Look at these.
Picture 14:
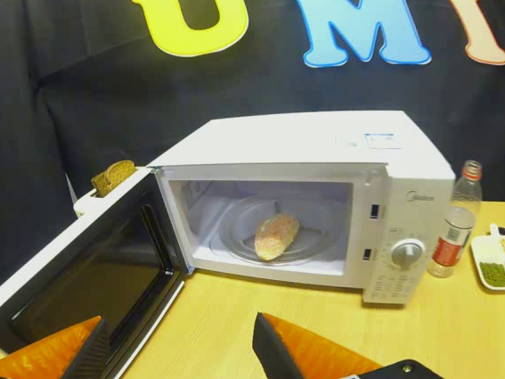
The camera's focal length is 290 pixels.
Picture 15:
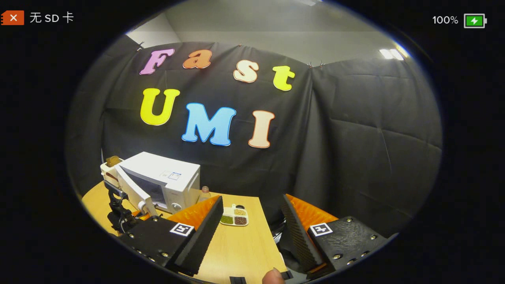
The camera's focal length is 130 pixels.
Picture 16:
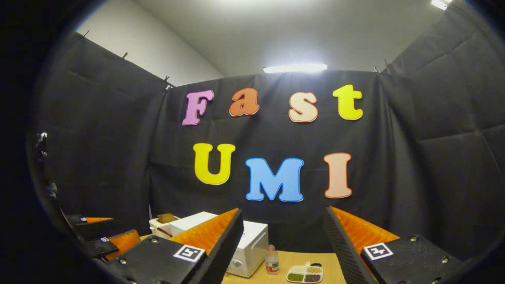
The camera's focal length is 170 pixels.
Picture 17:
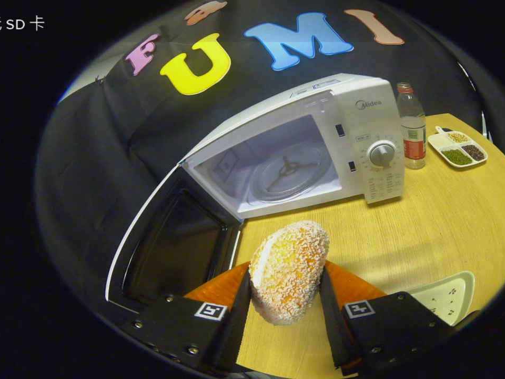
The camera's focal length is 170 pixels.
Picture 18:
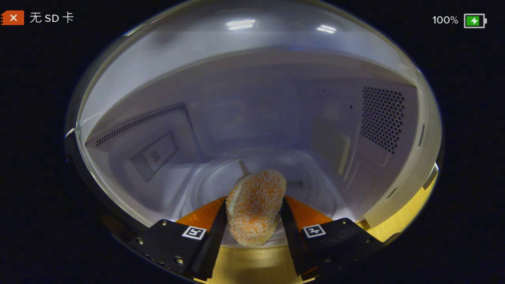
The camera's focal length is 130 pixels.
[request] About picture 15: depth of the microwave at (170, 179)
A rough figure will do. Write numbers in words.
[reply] four hundred sixteen millimetres
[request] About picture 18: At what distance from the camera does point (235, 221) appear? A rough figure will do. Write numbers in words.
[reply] ninety-nine millimetres
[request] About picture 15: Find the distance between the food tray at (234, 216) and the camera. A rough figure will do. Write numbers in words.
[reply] five hundred forty-six millimetres
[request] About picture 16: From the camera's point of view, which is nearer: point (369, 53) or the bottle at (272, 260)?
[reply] the bottle at (272, 260)
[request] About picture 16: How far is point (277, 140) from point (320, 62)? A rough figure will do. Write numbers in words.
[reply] two thousand six hundred thirty-five millimetres
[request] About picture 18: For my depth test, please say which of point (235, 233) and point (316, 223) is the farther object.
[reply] point (235, 233)
